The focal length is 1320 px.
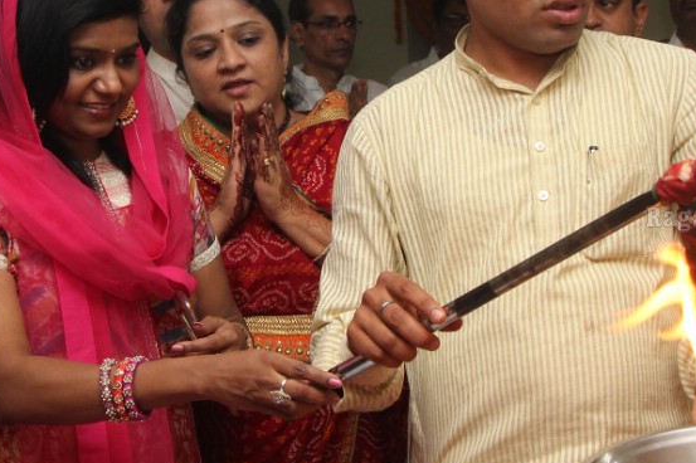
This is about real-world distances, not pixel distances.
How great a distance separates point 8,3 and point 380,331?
96 centimetres

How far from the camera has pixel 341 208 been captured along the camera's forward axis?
7.30 ft

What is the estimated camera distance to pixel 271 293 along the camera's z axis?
2978 millimetres

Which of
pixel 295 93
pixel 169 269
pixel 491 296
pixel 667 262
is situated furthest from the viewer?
pixel 295 93

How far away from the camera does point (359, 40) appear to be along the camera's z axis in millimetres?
10879

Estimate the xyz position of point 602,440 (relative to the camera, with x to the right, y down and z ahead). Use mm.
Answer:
(373, 309, 2011)

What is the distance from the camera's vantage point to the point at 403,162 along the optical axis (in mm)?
2150

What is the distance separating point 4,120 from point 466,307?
1.04m

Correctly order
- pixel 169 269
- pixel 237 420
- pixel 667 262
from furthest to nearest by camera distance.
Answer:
pixel 237 420 → pixel 169 269 → pixel 667 262

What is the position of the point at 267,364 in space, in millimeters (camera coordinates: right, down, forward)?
(-119, 194, 1937)

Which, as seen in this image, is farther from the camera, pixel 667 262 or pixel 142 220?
pixel 142 220

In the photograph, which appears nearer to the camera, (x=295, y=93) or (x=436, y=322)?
(x=436, y=322)

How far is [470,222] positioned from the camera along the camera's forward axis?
81.4 inches

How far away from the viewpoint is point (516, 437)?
2.02 metres

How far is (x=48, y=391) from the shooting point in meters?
2.07

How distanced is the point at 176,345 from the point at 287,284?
827 mm

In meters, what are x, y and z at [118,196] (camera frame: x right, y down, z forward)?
(-0.43, -0.06, 2.45)

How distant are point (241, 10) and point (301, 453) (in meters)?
1.04

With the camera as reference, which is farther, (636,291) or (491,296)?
(636,291)

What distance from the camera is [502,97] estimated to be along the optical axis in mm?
2130

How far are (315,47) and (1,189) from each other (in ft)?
13.1

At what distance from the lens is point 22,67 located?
7.48 feet

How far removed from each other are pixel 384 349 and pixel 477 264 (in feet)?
1.03
